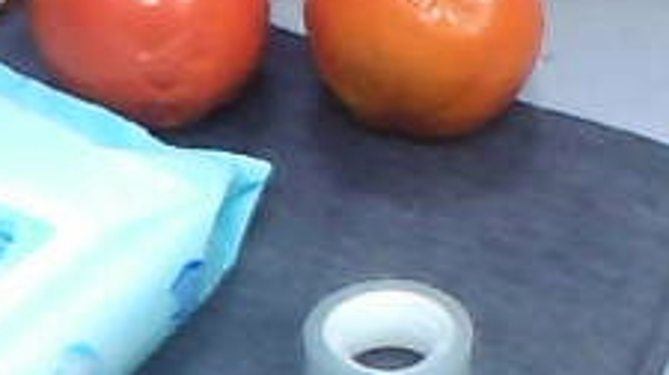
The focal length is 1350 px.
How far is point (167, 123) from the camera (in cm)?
44.3
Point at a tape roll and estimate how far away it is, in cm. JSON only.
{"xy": [388, 340], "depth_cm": 37.4}
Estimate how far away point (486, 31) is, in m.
0.42
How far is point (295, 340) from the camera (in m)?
0.39
